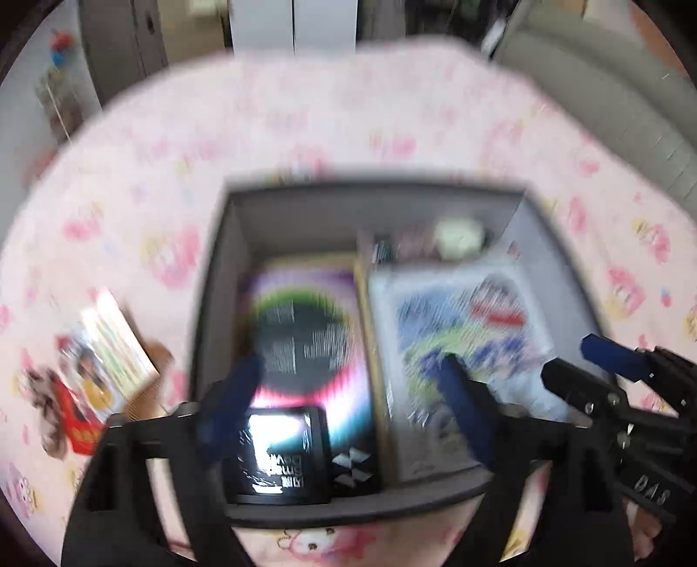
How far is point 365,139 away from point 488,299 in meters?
0.343

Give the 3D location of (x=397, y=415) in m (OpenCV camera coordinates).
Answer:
(0.039, 0.101, 0.189)

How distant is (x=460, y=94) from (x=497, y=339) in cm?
67.2

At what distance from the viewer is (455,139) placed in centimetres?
44.2

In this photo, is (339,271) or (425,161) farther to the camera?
(425,161)

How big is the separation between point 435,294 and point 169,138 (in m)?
0.617

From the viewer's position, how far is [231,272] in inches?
8.90

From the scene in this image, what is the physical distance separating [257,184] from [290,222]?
53mm

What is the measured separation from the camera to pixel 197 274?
28.1 cm

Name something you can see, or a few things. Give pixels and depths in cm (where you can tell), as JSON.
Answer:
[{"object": "small black box", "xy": [279, 454]}, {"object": "grey rectangular container", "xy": [235, 244], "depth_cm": 24.0}, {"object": "pink cartoon-print table", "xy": [305, 118], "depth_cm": 45.6}, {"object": "colourful picture book", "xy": [109, 345]}, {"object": "purple-and-black printed box", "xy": [305, 323], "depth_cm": 22.3}]

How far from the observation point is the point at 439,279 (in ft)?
0.833

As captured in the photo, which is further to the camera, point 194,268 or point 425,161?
point 425,161

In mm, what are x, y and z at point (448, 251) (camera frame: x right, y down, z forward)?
(107, -36, 269)

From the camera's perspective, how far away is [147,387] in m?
0.207

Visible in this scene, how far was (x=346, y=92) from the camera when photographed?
53.7 cm

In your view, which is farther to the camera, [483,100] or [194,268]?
[483,100]

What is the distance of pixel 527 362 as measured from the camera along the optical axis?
0.206 m

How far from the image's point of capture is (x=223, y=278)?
0.674 ft
